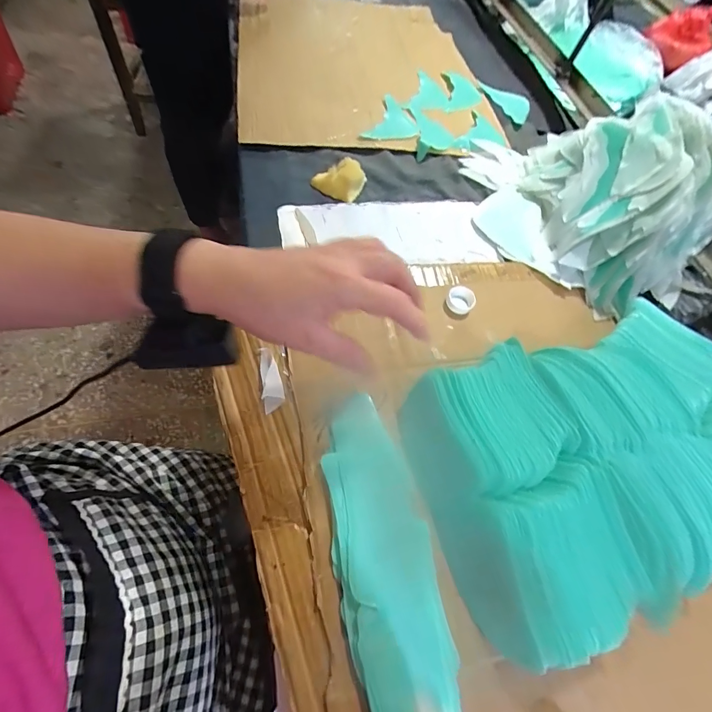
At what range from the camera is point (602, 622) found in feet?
0.93

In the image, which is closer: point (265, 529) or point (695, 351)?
point (265, 529)

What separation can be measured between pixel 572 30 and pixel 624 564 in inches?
35.30

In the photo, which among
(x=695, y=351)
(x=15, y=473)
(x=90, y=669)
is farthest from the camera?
(x=695, y=351)

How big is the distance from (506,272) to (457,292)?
0.288 feet

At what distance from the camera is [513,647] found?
0.921 ft

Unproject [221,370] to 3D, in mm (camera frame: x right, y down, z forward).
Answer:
(-139, 15, 393)

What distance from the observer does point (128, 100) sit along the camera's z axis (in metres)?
1.67

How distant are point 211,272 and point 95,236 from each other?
0.08 m

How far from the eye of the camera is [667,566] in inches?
11.99

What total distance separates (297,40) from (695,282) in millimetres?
754

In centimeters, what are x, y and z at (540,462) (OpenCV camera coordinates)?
(16.0, 9.3, 32.9)

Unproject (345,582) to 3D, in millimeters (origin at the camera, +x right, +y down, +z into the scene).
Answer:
(-8, 180, 301)

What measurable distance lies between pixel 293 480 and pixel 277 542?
5.2 centimetres

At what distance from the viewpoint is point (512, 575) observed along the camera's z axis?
29.7cm

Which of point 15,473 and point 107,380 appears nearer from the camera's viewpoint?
point 15,473

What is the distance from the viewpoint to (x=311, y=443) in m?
0.36

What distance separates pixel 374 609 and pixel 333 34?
3.081 feet

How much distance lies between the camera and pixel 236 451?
14.28 inches

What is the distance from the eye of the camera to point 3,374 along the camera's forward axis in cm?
107.3

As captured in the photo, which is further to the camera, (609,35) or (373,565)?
(609,35)

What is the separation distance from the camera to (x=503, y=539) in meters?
0.30

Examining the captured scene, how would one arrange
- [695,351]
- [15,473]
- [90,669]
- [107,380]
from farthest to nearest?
1. [107,380]
2. [695,351]
3. [15,473]
4. [90,669]
